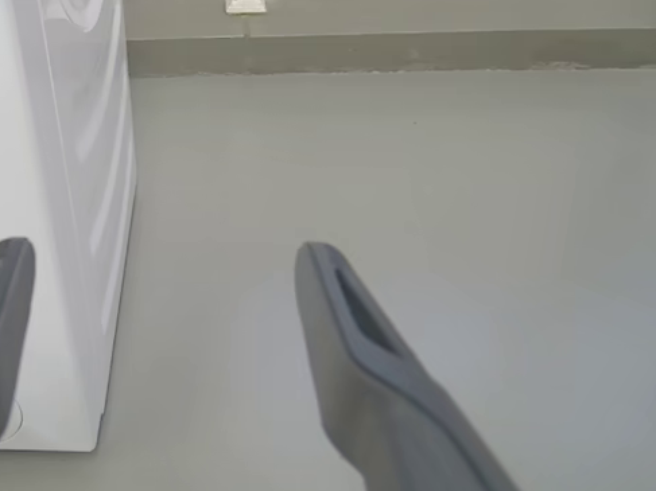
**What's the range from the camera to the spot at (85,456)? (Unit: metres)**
Somewhere near 0.544 m.

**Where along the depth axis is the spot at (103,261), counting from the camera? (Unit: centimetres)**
The spot at (103,261) sits about 55.6 cm away.

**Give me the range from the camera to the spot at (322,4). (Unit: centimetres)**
The depth is 117.6 cm.

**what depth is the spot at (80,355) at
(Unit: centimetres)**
46.5 cm, roughly.

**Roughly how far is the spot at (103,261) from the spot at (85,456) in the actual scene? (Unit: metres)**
I'd say 0.162 m.

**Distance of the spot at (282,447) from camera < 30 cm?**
No.

